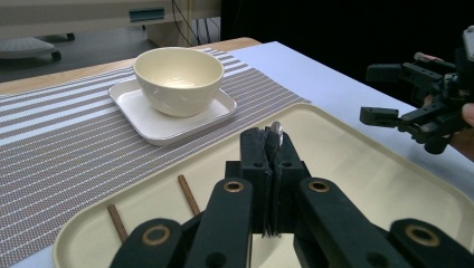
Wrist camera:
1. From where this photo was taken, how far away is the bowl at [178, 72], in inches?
About 14.9 in
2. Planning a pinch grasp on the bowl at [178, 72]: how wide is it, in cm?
About 10.0 cm
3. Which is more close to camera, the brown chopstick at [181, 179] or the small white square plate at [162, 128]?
The brown chopstick
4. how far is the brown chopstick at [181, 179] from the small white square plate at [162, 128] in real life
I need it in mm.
About 93 mm
